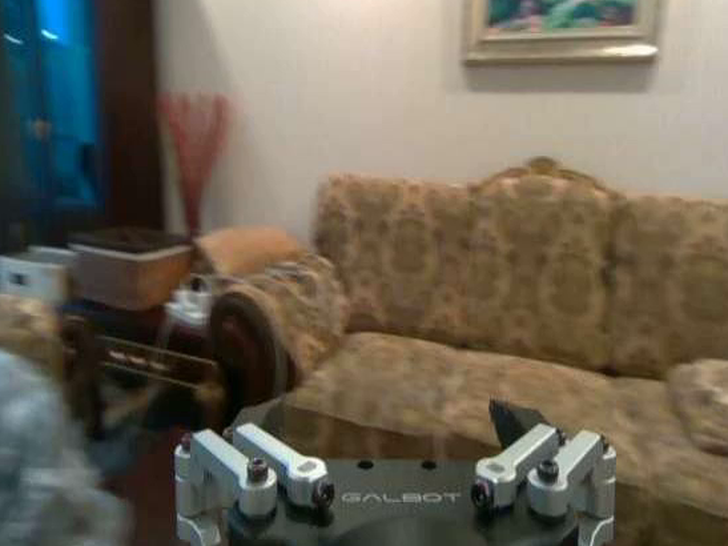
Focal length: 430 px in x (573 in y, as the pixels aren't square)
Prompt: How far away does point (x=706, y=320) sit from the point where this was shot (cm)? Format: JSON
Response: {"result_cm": 150.3}

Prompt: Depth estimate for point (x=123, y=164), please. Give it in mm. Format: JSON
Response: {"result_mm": 2371}

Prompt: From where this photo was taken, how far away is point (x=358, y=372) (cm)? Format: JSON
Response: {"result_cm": 151.0}

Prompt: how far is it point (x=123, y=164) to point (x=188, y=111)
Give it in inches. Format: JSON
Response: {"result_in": 17.2}

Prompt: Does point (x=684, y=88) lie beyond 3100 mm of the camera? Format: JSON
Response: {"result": false}

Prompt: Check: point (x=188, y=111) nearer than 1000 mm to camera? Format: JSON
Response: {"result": false}

